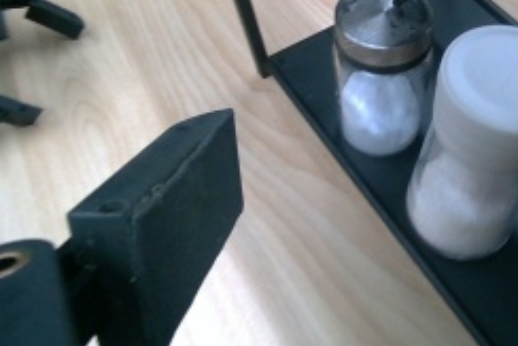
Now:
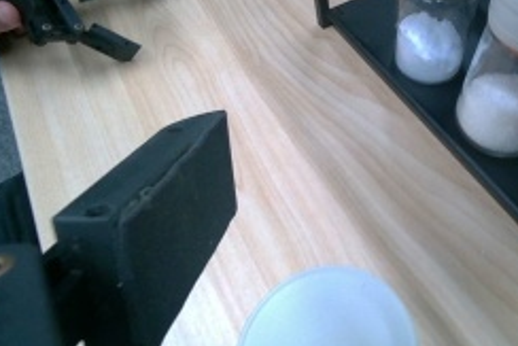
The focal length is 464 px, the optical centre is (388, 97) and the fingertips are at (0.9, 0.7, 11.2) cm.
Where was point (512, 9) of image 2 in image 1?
[457, 123]
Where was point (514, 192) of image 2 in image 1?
[475, 303]
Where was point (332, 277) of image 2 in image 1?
out of view
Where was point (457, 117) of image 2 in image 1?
[407, 210]
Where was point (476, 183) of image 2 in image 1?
[430, 287]
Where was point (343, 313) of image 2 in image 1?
out of view
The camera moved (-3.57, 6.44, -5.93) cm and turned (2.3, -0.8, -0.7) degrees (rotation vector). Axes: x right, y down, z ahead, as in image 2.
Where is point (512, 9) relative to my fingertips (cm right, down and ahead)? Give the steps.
Same point in image 1: (457, 123)
Lens distortion: small
Corrected for the turn = (457, 123) rotated by (-2.3, 0.8, 0.7) degrees = (463, 143)
Shift in y = 143 - 9 = 134 px
Pixels from centre = 143 - 97 = 46 px
Depth = (focal length * move down - pixels from centre * move ahead) / shift = (464 * 6.44 - 46 * (-5.93)) / 134 = (2988.16 - (-272.78)) / 134 = 3260.94 / 134 = 24.3 cm
Right of the camera = (x - centre x) * depth / focal length = (512 - 388) * 24.3 / 464 = 6.5 cm
Down from the camera = (y - centre y) * depth / focal length = (9 - 97) * 24.3 / 464 = -4.6 cm
From the fingertips = (right, down, depth) - fingertips = (6.5, -4.6, 24.3) - (0.9, 0.7, 11.2) = (5.6, -5.3, 13.1) cm
Between the fingers? no
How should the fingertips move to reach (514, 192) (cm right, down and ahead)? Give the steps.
Same point in image 1: (475, 303)
Lens distortion: small
Corrected for the turn = (475, 303) rotated by (-2.3, 0.8, 0.7) degrees = (481, 327)
Shift in y = 327 - 192 = 135 px
Pixels from centre = 327 - 97 = 230 px
Depth = (focal length * move down - pixels from centre * move ahead) / shift = (464 * 6.44 - 230 * (-5.93)) / 135 = (2988.16 - (-1363.9)) / 135 = 4352.06 / 135 = 32.2 cm
Right of the camera = (x - centre x) * depth / focal length = (514 - 388) * 32.2 / 464 = 8.7 cm
Down from the camera = (y - centre y) * depth / focal length = (192 - 97) * 32.2 / 464 = 6.6 cm
From the fingertips = (right, down, depth) - fingertips = (8.7, 6.6, 32.2) - (0.9, 0.7, 11.2) = (7.8, 5.9, 21.0) cm
Between the fingers? no
